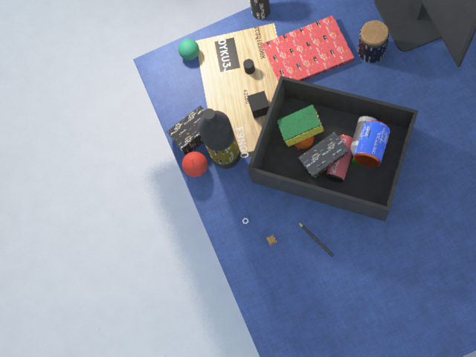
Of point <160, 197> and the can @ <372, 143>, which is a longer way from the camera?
point <160, 197>
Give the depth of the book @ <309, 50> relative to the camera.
1.94 m
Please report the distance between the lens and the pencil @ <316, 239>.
1.77 m
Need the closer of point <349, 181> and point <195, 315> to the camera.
point <349, 181>
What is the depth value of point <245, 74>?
1.97 m
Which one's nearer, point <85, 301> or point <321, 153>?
point <321, 153>
